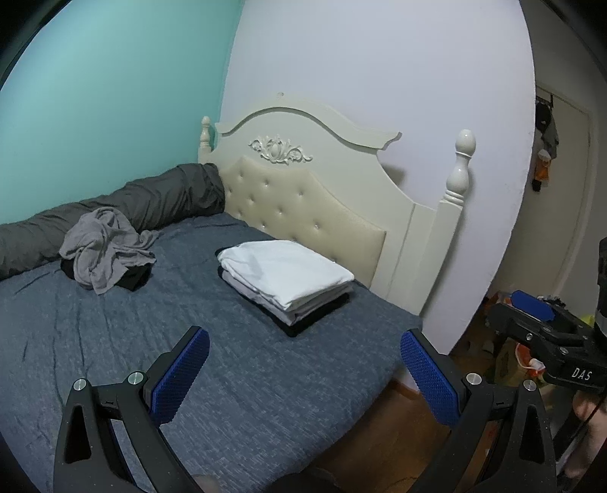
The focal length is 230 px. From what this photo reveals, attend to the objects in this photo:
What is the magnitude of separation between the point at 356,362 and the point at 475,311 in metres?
0.476

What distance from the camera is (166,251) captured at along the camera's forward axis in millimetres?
881

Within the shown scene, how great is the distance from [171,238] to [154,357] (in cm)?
67.7

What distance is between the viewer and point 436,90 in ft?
1.683

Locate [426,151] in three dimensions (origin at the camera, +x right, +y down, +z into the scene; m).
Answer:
(0.379, -0.348, 0.619)

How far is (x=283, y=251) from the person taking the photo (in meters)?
0.727

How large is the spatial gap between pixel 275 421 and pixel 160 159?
1.437m

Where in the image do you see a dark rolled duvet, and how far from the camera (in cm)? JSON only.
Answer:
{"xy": [125, 212], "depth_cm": 87.5}

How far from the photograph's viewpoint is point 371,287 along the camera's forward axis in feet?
2.628

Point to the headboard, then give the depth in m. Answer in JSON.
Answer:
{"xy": [303, 182], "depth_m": 0.838}

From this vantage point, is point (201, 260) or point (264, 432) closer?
point (264, 432)

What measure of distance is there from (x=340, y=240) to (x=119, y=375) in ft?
2.575

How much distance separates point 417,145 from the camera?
2.069ft

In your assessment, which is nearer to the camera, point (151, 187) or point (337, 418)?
point (337, 418)

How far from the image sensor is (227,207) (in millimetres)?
1206

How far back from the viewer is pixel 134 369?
41.1cm

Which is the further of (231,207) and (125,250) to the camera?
(231,207)

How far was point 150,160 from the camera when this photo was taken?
1.074 metres

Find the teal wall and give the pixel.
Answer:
(113, 94)

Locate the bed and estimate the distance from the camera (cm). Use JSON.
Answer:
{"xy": [247, 379], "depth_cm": 45.7}

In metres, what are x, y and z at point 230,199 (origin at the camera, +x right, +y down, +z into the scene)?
(-0.405, -0.329, 1.173)
